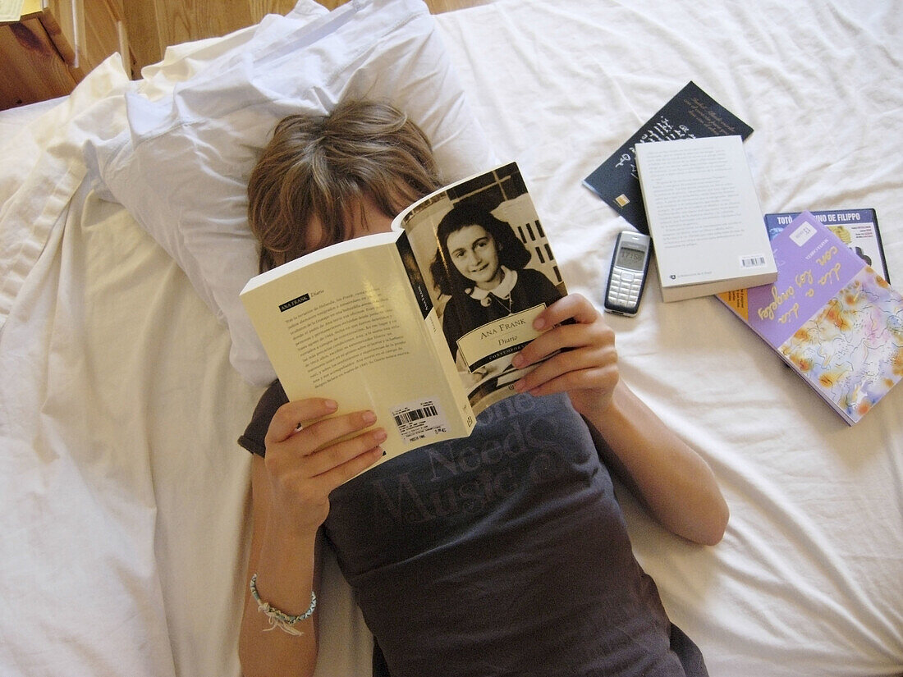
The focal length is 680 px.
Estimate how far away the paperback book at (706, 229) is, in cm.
111.4
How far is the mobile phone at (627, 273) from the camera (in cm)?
109.1
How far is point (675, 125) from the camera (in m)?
1.202
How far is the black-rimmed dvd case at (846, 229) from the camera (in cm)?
111.6
